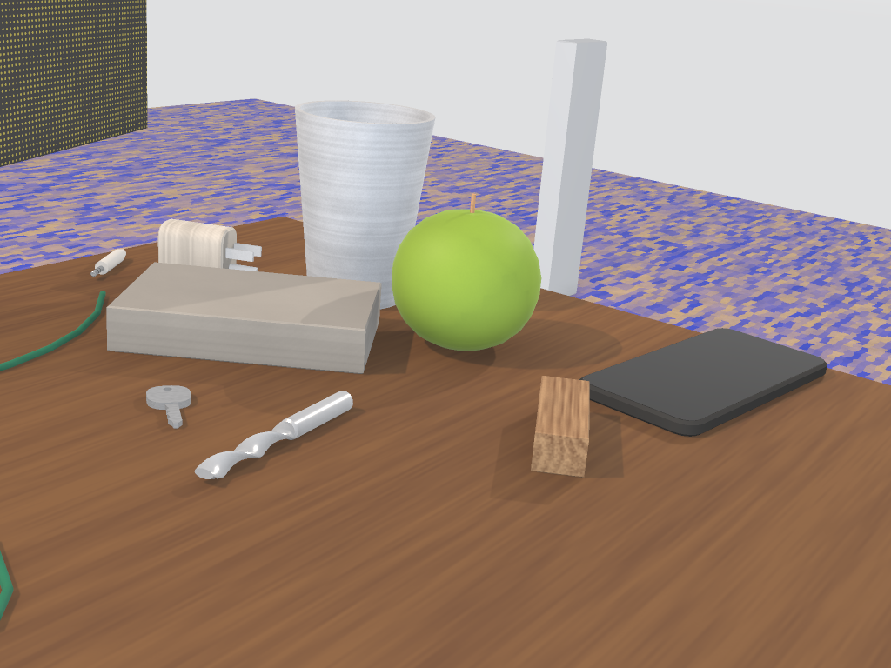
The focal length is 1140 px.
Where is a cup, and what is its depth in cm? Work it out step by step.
Pixel: (359, 185)
Edges: (301, 190), (417, 211)
Apparent size = √((417 − 301)² + (211 − 190)²) = 118 px
True size ≈ 6.9 cm
Depth = focal length × true size ÷ apparent size = 1140 × 6.9 ÷ 118 = 66.7 cm
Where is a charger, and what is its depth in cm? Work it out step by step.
Pixel: (204, 245)
Edges: (158, 240), (261, 249)
Apparent size = √((261 − 158)² + (249 − 240)²) = 103 px
True size ≈ 6.2 cm
Depth = focal length × true size ÷ apparent size = 1140 × 6.2 ÷ 103 = 68.6 cm
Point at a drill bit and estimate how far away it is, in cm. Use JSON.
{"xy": [278, 433], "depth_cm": 49.7}
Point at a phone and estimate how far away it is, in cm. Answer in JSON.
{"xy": [703, 380], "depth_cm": 60.1}
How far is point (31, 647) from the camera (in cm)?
35.5
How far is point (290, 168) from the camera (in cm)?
498.3
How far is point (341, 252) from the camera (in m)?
0.675
